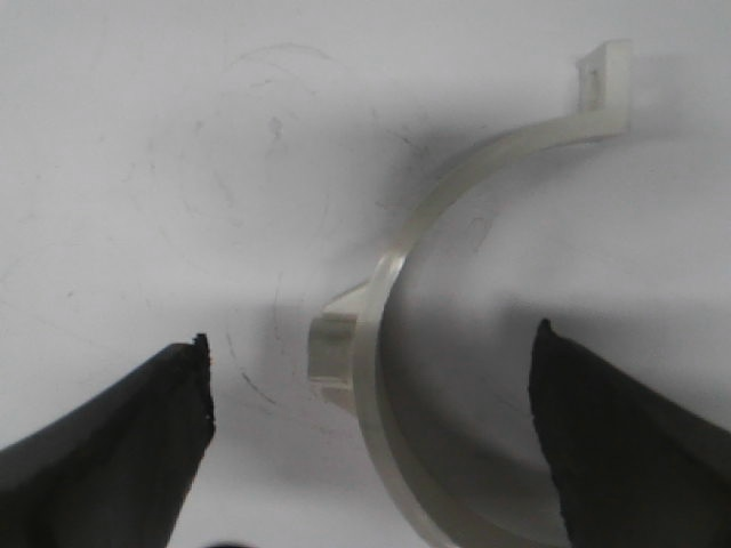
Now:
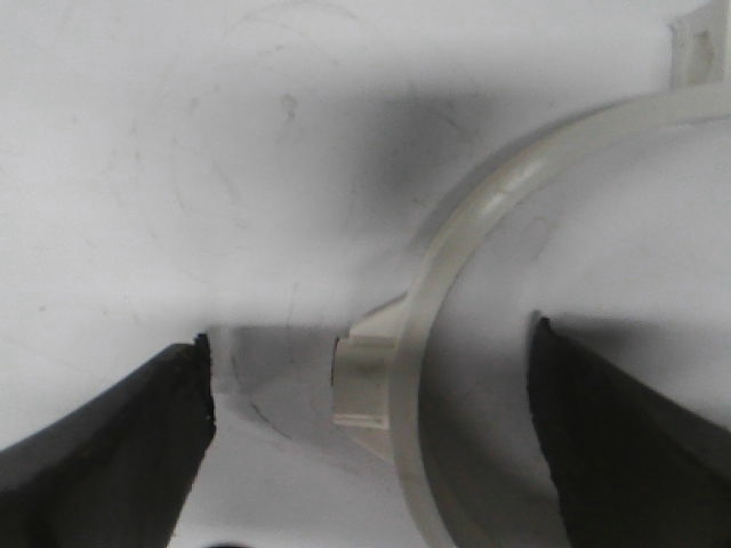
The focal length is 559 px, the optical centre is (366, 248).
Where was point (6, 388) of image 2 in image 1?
[37, 363]
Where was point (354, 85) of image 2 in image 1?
[328, 111]
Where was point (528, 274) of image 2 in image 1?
[470, 264]
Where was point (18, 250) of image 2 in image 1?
[52, 246]
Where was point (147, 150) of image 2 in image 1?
[160, 164]
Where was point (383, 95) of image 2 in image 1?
[351, 119]
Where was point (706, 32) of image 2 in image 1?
[595, 70]
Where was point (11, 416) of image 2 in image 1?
[41, 387]
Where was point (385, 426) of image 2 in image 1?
[350, 386]
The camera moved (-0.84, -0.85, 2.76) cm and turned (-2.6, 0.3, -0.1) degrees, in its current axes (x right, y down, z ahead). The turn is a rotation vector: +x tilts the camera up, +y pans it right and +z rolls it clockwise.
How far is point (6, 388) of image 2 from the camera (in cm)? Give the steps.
Match in image 1: (37, 363)
Lens distortion: small
With the camera's turn undone = (37, 363) rotated by (2.6, -0.3, 0.1) degrees = (36, 337)
Parallax in y = 337 − 388 = -51 px
Pixels from centre = 337 − 248 = 89 px
Depth = (focal length × move down − pixels from centre × move ahead) ÷ parallax = (559 × (-0.85) − 89 × 2.76) ÷ (-51) = (-475.15 − 245.64) ÷ (-51) = -720.79 ÷ (-51) = 14.1 cm
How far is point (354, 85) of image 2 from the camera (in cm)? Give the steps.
Match in image 1: (328, 111)
Lens distortion: small
With the camera's turn undone = (328, 111) rotated by (2.6, -0.3, 0.1) degrees = (325, 84)
Parallax in x = 325 − 354 = -29 px
Pixels from centre = 325 − 366 = -41 px
Depth = (focal length × move right − pixels from centre × move ahead) ÷ parallax = (559 × (-0.84) − (-41) × 2.76) ÷ (-29) = (-469.56 − (-113.16)) ÷ (-29) = -356.4 ÷ (-29) = 12.3 cm
